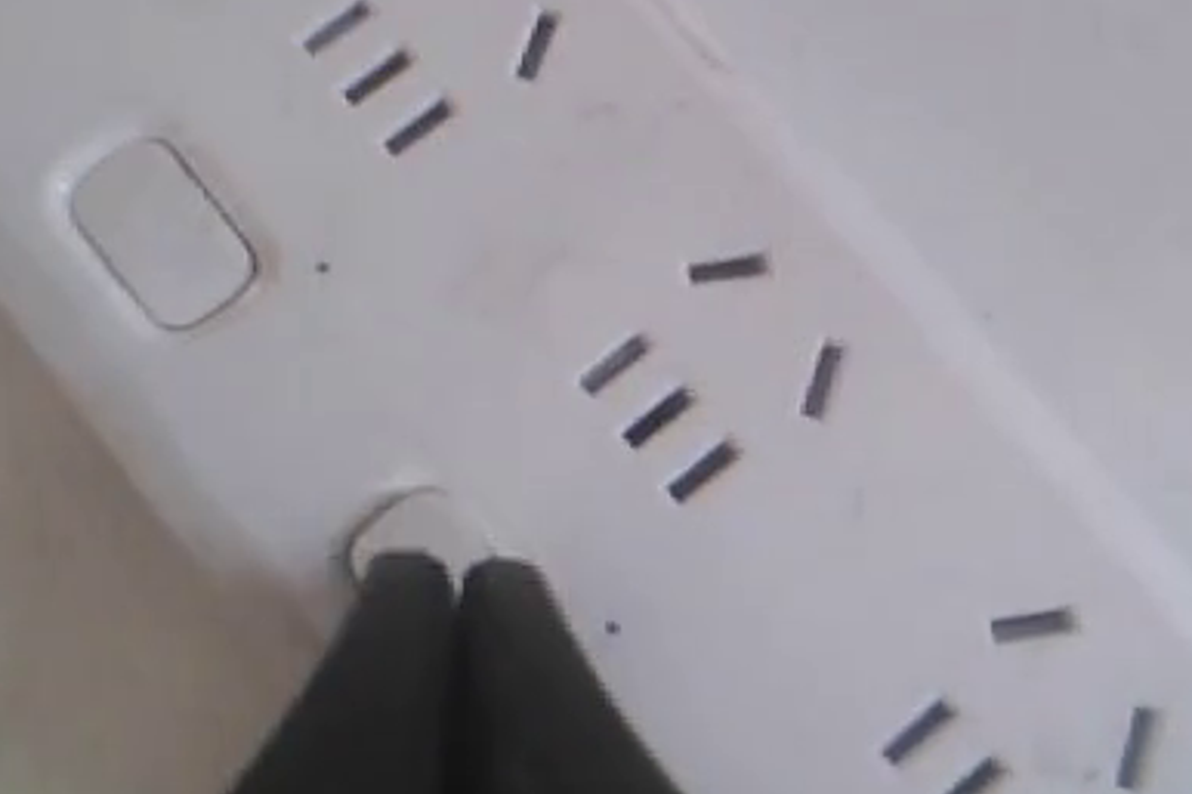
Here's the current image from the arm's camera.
For a two-finger grasp, how wide is one of the switches in cm?
Answer: 1.2cm
Figure out the length of one of the switches. (in cm)
Answer: 1.8cm
Need depth of the switches from the camera. (in cm)
Answer: 14.1cm
